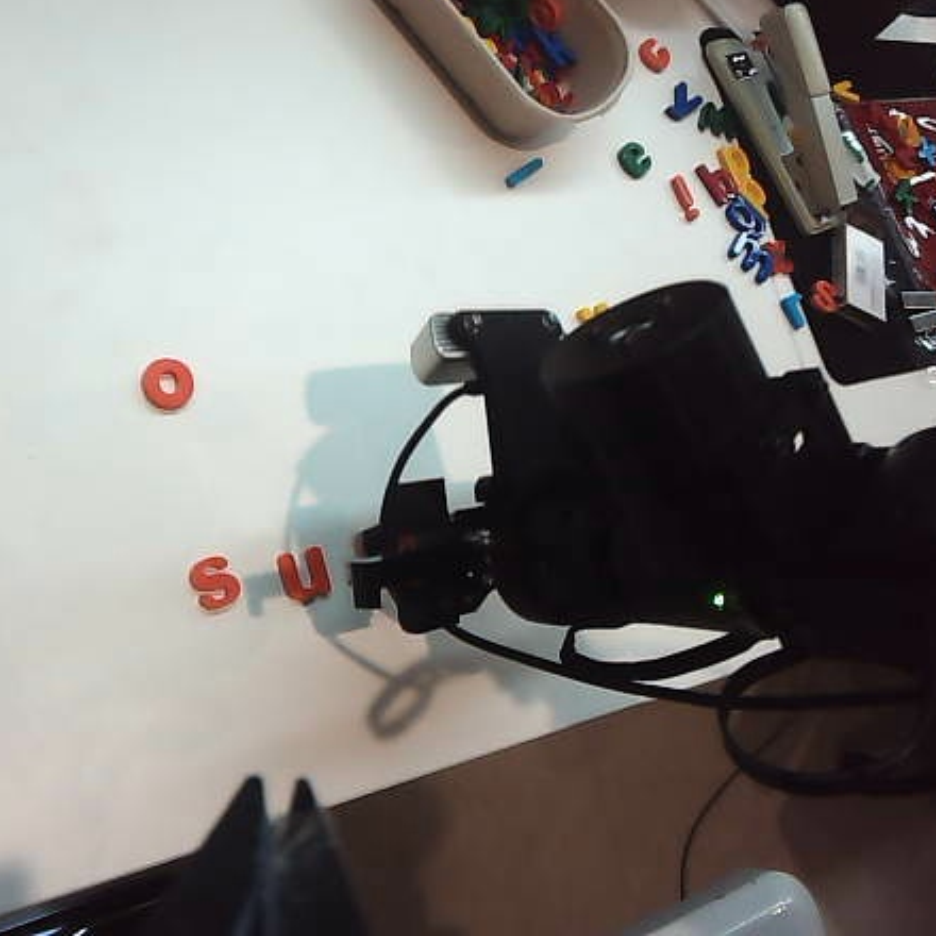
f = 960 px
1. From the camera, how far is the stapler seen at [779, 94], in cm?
70.9
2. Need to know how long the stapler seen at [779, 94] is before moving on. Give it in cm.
13.9
